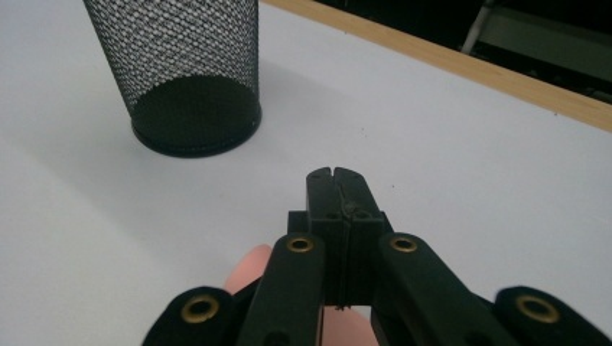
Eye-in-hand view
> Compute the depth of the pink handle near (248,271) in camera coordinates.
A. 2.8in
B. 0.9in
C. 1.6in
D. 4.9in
D. 4.9in
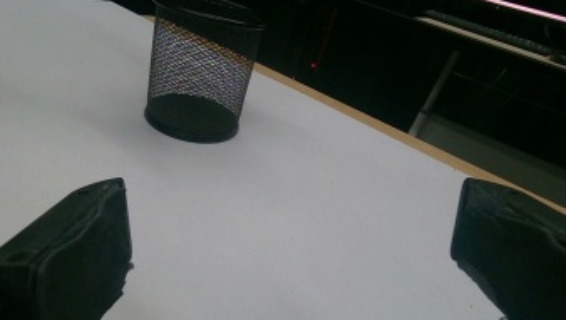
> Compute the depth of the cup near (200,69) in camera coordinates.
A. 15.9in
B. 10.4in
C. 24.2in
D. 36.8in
B. 10.4in
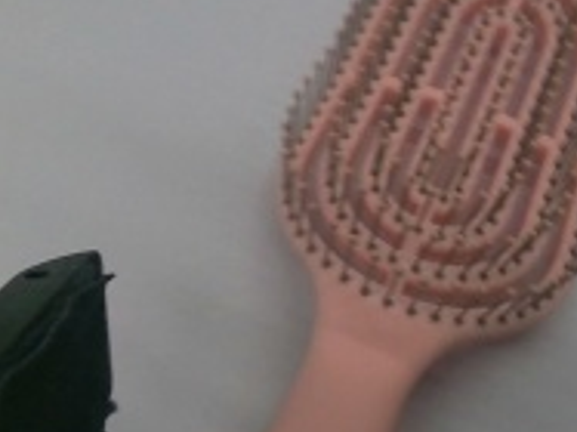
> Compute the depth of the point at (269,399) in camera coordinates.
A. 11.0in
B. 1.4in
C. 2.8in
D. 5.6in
D. 5.6in
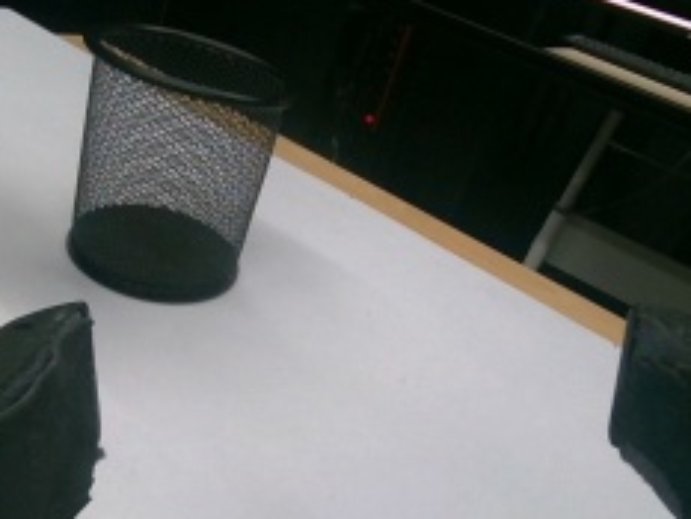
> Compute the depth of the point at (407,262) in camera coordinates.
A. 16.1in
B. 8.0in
A. 16.1in
